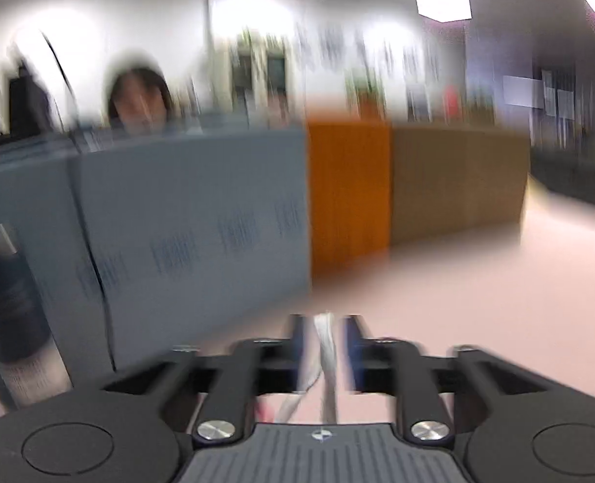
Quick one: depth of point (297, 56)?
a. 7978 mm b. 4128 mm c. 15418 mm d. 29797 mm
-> b. 4128 mm
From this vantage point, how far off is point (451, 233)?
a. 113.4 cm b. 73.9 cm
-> b. 73.9 cm
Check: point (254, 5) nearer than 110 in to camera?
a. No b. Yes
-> a. No
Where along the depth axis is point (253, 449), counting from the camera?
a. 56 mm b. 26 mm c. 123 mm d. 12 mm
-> a. 56 mm
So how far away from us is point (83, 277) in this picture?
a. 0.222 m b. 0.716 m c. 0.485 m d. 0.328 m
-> d. 0.328 m
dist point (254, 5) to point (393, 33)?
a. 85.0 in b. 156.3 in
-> a. 85.0 in
